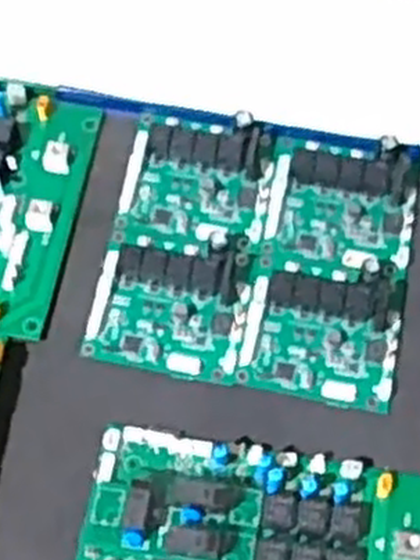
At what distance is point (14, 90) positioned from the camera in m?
0.65

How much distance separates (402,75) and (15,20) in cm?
38.7

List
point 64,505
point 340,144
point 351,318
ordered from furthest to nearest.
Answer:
point 340,144 > point 351,318 > point 64,505

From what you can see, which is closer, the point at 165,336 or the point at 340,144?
the point at 165,336

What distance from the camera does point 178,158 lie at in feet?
2.06

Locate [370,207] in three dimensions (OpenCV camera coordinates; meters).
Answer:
(0.104, -0.046, 0.620)

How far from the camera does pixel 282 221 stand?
2.009 feet

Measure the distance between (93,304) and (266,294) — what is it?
0.350ft

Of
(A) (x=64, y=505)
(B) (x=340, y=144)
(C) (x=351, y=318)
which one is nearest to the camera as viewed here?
(A) (x=64, y=505)

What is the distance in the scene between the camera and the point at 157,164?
62.8cm

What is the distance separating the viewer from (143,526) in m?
0.50

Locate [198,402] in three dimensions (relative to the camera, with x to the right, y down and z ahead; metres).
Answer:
(-0.007, 0.072, 0.556)

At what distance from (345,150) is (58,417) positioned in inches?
10.18

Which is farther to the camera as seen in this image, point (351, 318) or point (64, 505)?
point (351, 318)

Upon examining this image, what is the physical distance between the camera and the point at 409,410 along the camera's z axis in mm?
562

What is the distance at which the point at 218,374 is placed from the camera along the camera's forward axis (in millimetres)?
564

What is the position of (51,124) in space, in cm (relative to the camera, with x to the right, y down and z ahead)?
(-10.4, -10.2, 64.5)

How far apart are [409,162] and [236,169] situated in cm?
11.3

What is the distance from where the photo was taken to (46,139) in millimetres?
639

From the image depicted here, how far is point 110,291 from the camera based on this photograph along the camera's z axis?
0.59 metres

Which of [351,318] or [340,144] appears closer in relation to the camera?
[351,318]

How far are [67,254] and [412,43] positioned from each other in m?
0.47

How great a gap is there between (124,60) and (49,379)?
0.52 metres
